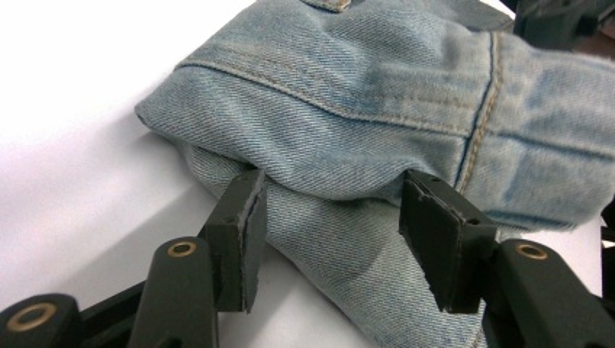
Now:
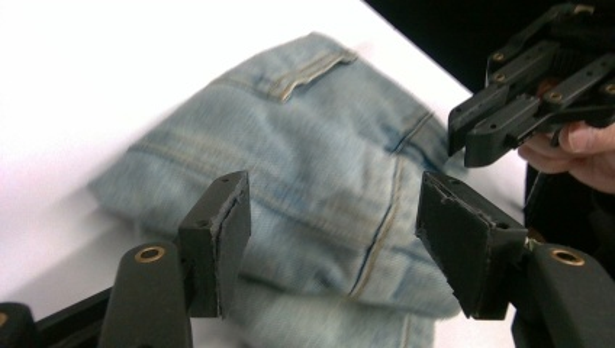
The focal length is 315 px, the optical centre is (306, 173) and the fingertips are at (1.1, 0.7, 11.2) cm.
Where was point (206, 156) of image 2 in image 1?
[260, 67]
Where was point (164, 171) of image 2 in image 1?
[216, 85]
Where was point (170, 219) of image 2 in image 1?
[225, 137]
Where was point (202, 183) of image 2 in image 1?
[259, 94]
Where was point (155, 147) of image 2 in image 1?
[203, 62]
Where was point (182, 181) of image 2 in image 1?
[237, 94]
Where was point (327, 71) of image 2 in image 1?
out of view
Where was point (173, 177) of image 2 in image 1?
[227, 90]
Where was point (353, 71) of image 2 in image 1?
out of view
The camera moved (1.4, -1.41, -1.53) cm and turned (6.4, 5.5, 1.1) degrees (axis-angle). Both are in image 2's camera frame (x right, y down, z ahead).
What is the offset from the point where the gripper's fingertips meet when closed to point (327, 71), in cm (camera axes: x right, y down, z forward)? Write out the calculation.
Match in image 1: out of view, so can't triangulate
Estimated depth ≈ 19.8 cm
Right of the camera = (x − centre x) × depth ÷ focal length = (327 − 306) × 19.8 ÷ 315 = 1.3 cm
Down from the camera = (y − centre y) × depth ÷ focal length = (71 − 173) × 19.8 ÷ 315 = -6.4 cm
From the fingertips = (right, down, depth) − fingertips = (1.3, -6.4, 19.8) − (1.1, 0.7, 11.2) = (0.2, -7.1, 8.6) cm
Is that point where the fingertips would close? no
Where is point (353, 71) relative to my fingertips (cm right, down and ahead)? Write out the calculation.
Match in image 1: out of view, so can't triangulate
Estimated depth ≈ 21.0 cm
Right of the camera = (x − centre x) × depth ÷ focal length = (353 − 306) × 21.0 ÷ 315 = 3.1 cm
Down from the camera = (y − centre y) × depth ÷ focal length = (71 − 173) × 21.0 ÷ 315 = -6.8 cm
From the fingertips = (right, down, depth) − fingertips = (3.1, -6.8, 21.0) − (1.1, 0.7, 11.2) = (2.0, -7.5, 9.8) cm
Is that point where the fingertips would close? no
